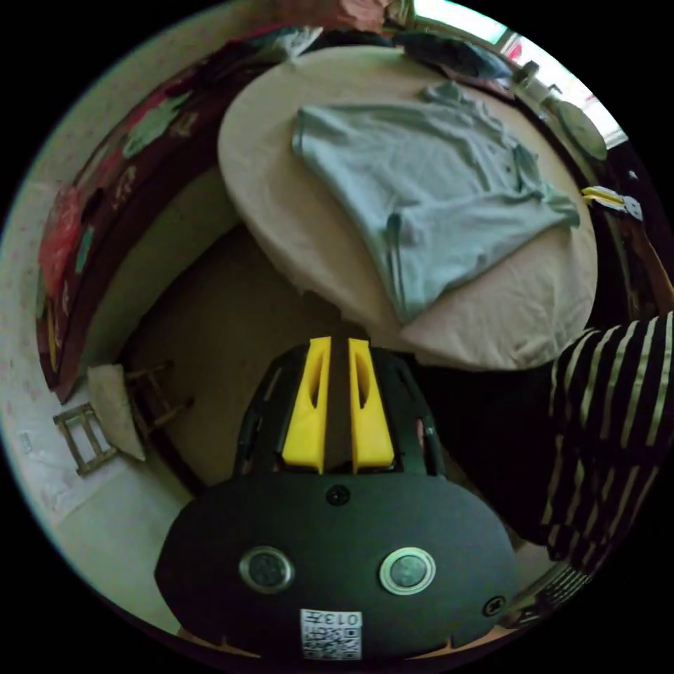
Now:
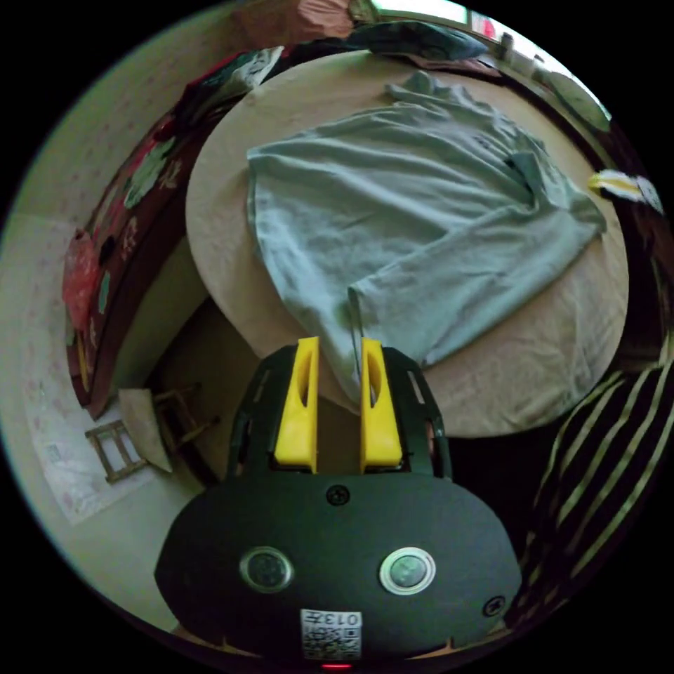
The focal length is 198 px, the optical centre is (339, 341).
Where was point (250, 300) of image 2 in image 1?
[297, 222]
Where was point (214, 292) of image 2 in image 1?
[252, 215]
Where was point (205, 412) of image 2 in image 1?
[177, 393]
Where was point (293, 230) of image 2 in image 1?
[347, 172]
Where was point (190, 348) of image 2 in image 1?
[163, 323]
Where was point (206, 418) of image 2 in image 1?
[178, 399]
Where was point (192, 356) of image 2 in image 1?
[165, 332]
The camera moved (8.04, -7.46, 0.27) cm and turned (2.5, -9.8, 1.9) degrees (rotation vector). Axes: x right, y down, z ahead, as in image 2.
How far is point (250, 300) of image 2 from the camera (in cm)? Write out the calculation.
In image 1: (297, 222)
Lens distortion: too large to triangulate
Depth ≈ 19.8 cm
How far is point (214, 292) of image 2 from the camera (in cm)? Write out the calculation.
In image 1: (252, 215)
Lens distortion: too large to triangulate
Depth ≈ 20.8 cm
